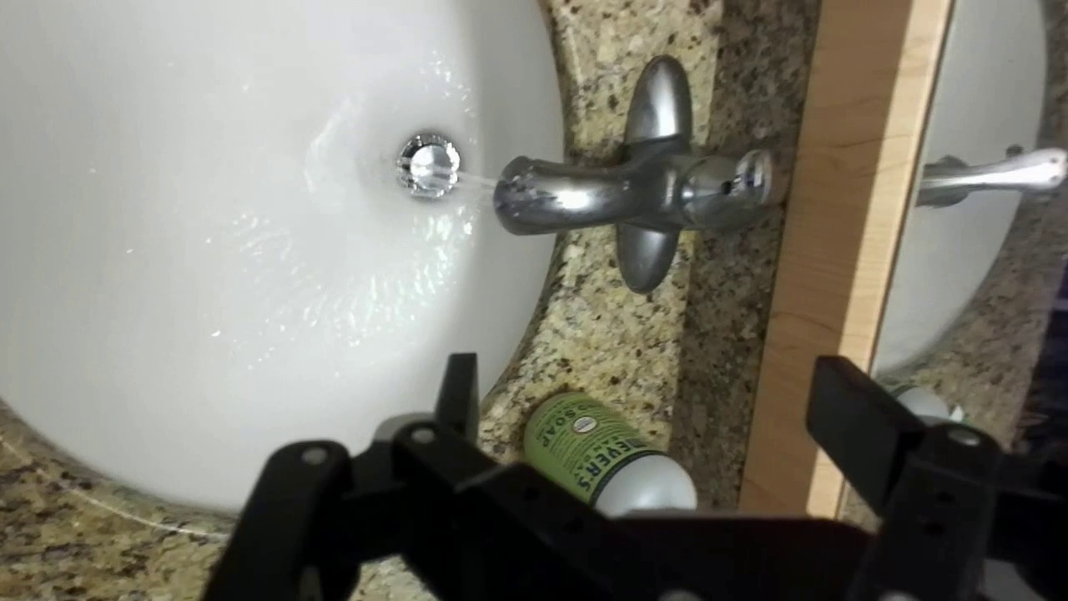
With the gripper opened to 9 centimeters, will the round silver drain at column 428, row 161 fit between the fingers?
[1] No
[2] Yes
2
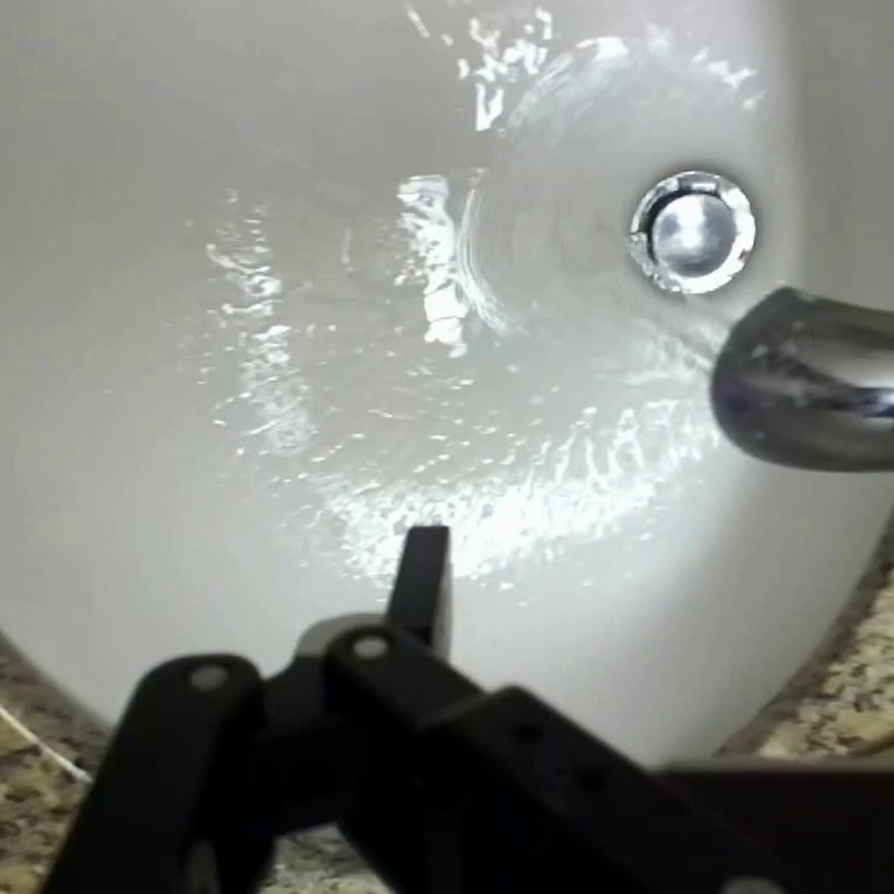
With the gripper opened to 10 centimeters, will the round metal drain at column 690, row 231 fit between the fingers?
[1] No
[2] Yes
2
